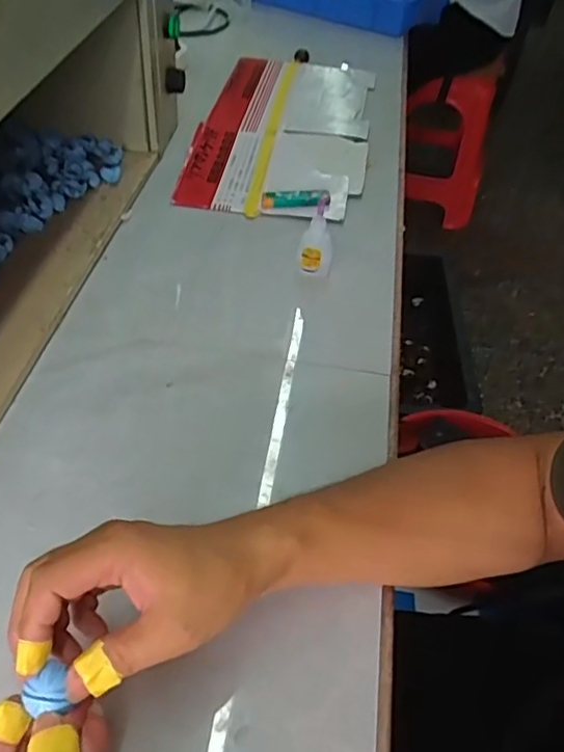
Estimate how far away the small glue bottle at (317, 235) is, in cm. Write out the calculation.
Edges: (325, 194), (324, 276)
Physical size ≈ 8.4 cm
Size in pixels = √((325 − 324)² + (276 − 194)²) = 82 px
Focal length ≈ 640 px
Distance from the camera = focal length × physical size / size in pixels = 640 × 8.4 / 82 = 65.6 cm
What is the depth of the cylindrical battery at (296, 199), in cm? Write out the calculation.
Edges: (261, 201), (330, 198)
Physical size ≈ 8.1 cm
Size in pixels = √((330 − 261)² + (201 − 198)²) = 69 px
Distance from the camera = focal length × physical size / size in pixels = 640 × 8.1 / 69 = 75.1 cm
